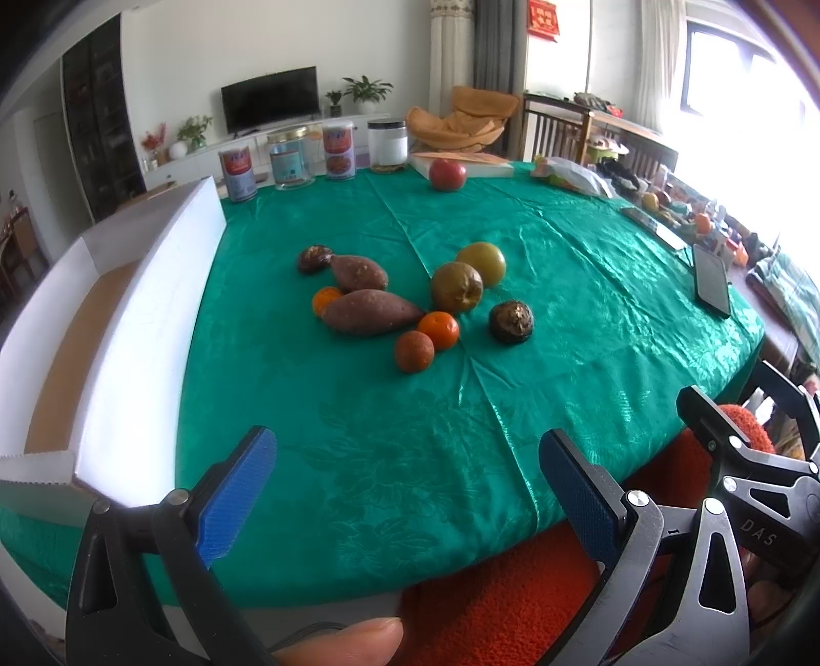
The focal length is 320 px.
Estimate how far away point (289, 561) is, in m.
0.149
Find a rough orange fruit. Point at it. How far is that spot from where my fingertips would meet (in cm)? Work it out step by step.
Where the fingertips would meet: pixel (404, 422), depth ≈ 13.1 cm
Rough orange fruit: pixel (439, 327), depth ≈ 25.1 cm
Ahead = object depth - fingertip depth = 25.1 - 13.1 = 12.0 cm
Right of the fingertips ≈ 2.8 cm
Down from the fingertips ≈ -4.5 cm
Straight-line distance = √(ahead² + right² + down²) = √(12.0² + 2.8² + (-4.5)²) = 13.1 cm
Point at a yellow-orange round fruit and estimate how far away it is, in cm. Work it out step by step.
Location: (414, 350)
Edges: (414, 330), (414, 372)
Size in pixels = 372 - 330 = 42 px
Physical size ≈ 3.1 cm
Distance = focal length × physical size / size in pixels = 320 × 3.1 / 42 = 23.6 cm
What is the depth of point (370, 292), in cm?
25.9
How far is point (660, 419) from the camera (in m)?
0.205
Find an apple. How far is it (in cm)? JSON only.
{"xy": [448, 174], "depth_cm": 48.9}
